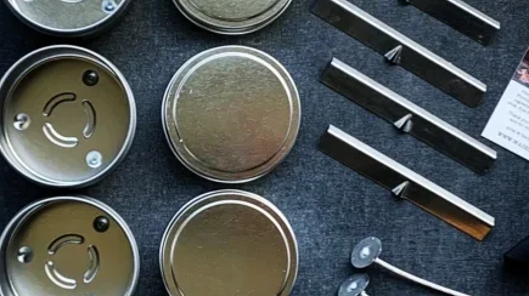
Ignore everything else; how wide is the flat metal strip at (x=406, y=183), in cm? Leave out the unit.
1.6
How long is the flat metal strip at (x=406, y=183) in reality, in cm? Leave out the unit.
10.4
